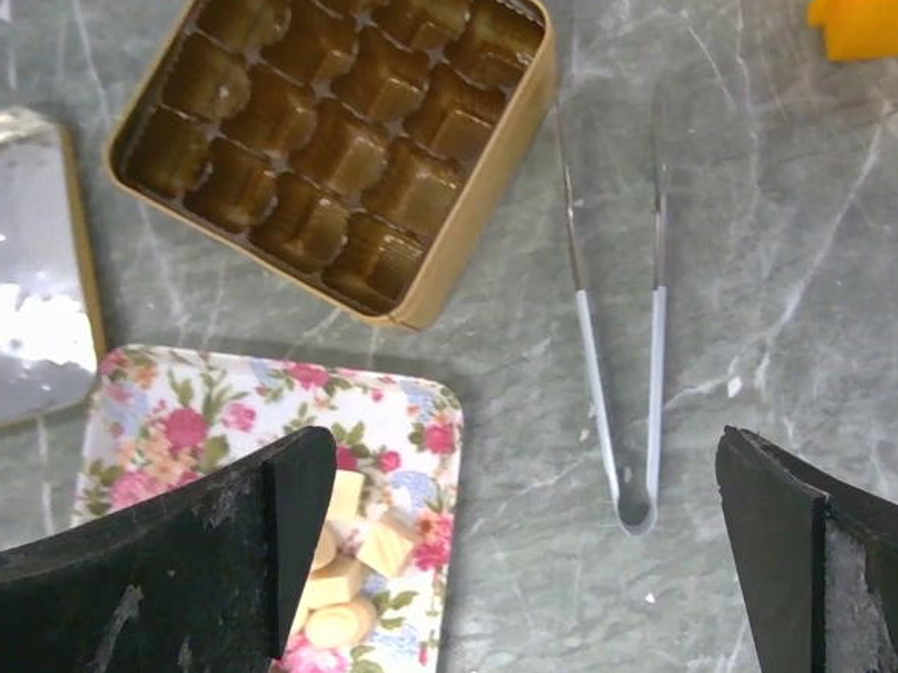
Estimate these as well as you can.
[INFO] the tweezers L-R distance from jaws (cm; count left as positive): -5.2
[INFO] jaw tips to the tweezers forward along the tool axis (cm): 8.5
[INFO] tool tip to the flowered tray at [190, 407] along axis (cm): 14.2
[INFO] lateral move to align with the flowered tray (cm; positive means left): 20.2
